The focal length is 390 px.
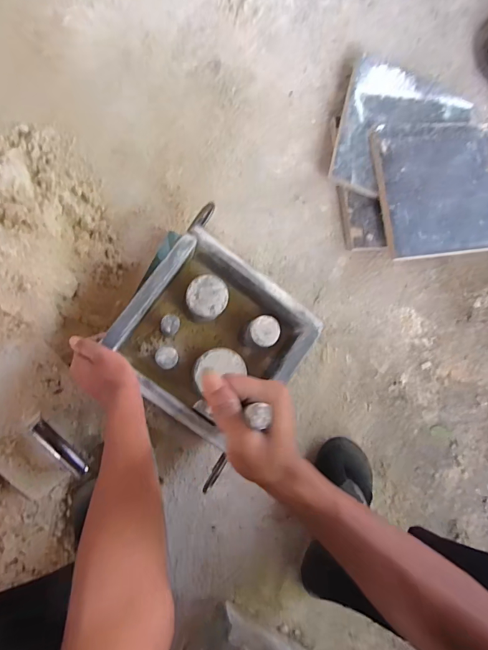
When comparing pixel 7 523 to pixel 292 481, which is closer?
pixel 292 481

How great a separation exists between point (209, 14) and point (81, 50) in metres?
0.229

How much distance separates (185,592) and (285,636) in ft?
0.631

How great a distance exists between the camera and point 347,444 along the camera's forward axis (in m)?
0.678

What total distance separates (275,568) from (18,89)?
0.895 metres

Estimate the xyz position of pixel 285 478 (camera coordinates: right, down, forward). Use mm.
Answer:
(34, 131, 319)

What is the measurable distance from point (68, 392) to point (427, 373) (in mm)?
636

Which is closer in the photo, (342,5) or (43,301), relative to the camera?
(43,301)

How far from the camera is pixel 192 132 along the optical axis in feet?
2.317

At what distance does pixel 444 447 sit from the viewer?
736mm

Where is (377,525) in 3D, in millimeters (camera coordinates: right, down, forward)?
(114, 174, 326)

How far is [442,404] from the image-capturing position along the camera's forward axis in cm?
74.7

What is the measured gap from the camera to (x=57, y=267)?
57.0cm

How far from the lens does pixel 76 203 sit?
62.3 cm

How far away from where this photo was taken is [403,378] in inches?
29.02

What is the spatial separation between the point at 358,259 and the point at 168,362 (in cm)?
41.8

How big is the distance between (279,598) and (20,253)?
682 mm

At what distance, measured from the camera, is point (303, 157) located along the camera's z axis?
0.749 meters

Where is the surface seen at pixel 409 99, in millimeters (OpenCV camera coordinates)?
(302, -411, 789)

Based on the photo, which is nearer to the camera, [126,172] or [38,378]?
[38,378]

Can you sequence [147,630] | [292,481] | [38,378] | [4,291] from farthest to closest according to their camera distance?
[38,378]
[4,291]
[292,481]
[147,630]

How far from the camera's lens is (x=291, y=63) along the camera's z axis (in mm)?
759

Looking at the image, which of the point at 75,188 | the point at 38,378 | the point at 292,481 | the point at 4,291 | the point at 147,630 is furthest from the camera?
the point at 75,188
